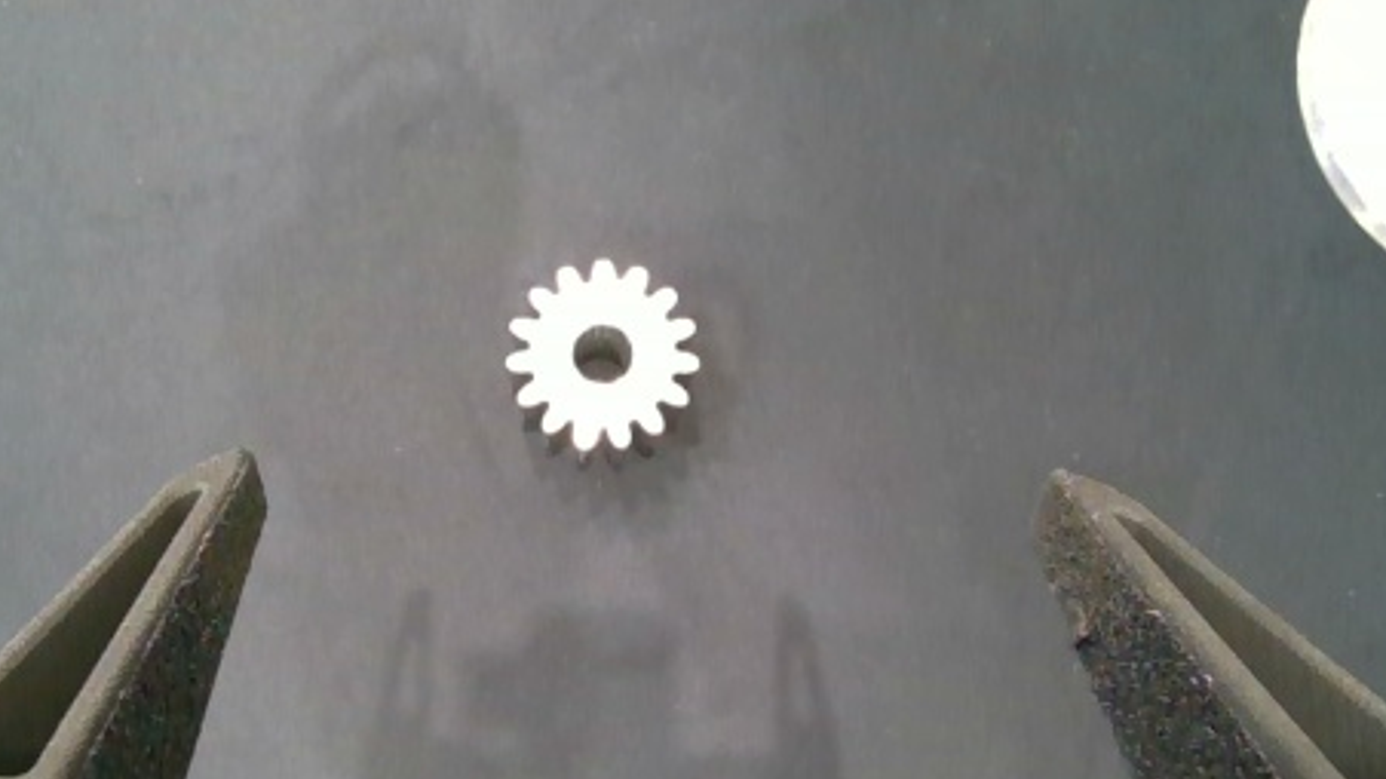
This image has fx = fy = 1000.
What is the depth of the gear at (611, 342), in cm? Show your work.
Real size: about 4.6 cm
Endpoints: (548, 434), (648, 291)
Apparent size = sqrt((648 - 548)^2 + (434 - 291)^2) = 174 px
Distance from the camera = focal length * real size / apparent size = 1000 * 4.6 / 174 = 26.4 cm
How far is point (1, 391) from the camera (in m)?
0.288
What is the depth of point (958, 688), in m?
0.285
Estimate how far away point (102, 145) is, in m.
0.294
